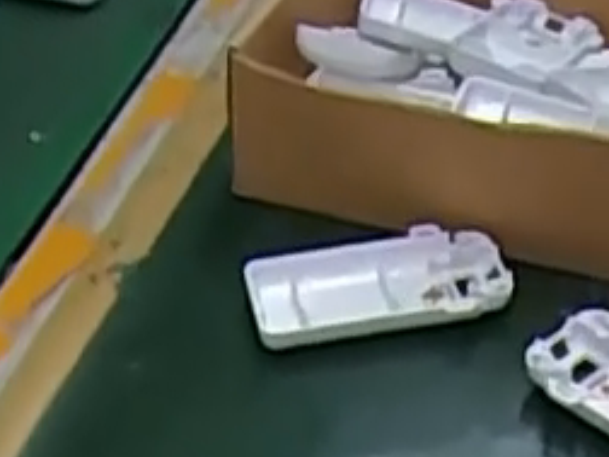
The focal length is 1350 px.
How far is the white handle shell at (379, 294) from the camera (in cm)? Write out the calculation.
Edge pixels: (249, 304), (504, 263)
Actual size ~ 9.7 cm
Size in the image = sqrt((504 - 249)**2 + (304 - 263)**2) = 258 px
Distance = focal length * actual size / size in the image = 1350 * 9.7 / 258 = 50.8 cm
